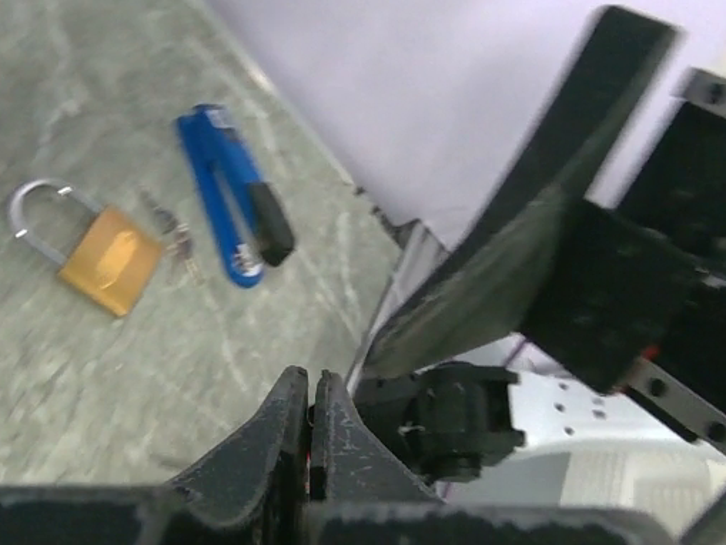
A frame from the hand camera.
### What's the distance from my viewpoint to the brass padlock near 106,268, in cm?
41 centimetres or so.

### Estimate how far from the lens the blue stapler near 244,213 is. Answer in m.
It's roughly 0.49 metres from the lens.

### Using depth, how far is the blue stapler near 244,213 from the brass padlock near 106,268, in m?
It's about 0.12 metres.

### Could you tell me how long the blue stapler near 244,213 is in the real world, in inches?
That's around 5 inches.

